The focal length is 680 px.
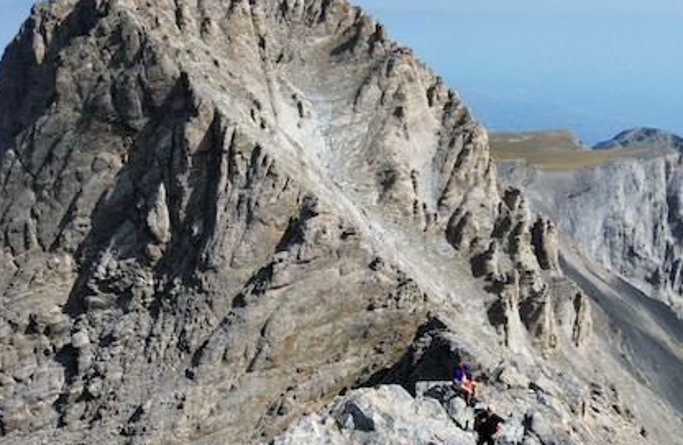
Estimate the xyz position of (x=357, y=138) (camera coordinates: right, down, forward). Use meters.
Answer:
(1.24, -7.06, 58.86)

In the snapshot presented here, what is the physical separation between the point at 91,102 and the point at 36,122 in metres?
4.79

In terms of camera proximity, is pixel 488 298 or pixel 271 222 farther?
pixel 488 298

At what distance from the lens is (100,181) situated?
46.1m

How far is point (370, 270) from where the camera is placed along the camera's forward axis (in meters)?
40.4

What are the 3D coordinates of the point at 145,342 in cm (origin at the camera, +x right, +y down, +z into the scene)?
(-1175, 716, 3963)

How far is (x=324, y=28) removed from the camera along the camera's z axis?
73.0 m

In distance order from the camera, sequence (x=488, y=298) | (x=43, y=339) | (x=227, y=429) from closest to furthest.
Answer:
(x=227, y=429) → (x=43, y=339) → (x=488, y=298)

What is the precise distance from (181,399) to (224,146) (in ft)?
51.7

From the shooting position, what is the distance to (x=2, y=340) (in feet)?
138

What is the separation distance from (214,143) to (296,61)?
1096 inches

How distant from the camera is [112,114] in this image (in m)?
47.0

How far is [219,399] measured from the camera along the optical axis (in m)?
36.4

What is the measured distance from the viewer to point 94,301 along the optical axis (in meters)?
42.5

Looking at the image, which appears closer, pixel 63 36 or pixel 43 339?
pixel 43 339

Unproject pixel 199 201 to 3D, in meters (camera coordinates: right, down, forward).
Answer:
(-9.05, -1.36, 42.95)

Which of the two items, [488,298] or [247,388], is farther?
[488,298]

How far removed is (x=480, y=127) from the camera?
6627 cm

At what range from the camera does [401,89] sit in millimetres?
63011

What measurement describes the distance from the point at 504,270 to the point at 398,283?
21.1 metres

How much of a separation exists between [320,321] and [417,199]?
66.9ft

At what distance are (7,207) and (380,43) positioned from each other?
38686 millimetres

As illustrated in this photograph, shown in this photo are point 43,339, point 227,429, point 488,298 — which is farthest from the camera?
point 488,298
